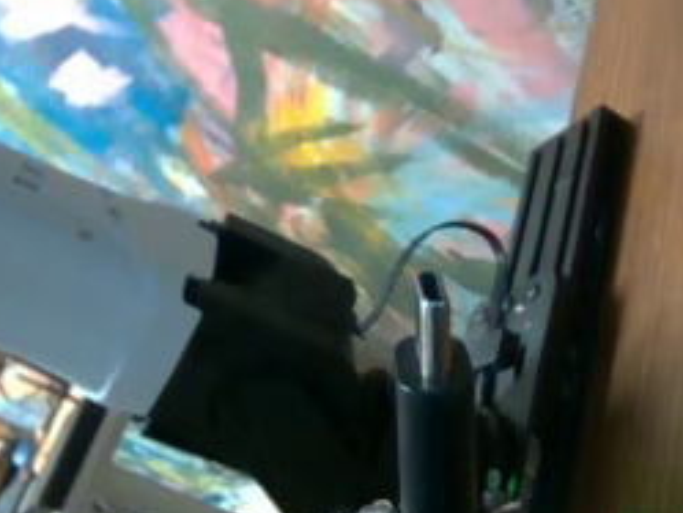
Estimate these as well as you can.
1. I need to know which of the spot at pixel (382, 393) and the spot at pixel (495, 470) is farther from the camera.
the spot at pixel (495, 470)
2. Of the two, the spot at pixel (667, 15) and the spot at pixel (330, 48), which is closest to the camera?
the spot at pixel (667, 15)
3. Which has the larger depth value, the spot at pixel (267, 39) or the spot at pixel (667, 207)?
the spot at pixel (267, 39)
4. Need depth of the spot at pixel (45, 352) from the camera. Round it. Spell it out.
twenty-eight centimetres
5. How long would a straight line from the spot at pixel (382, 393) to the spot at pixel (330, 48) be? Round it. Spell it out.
eighty-one centimetres
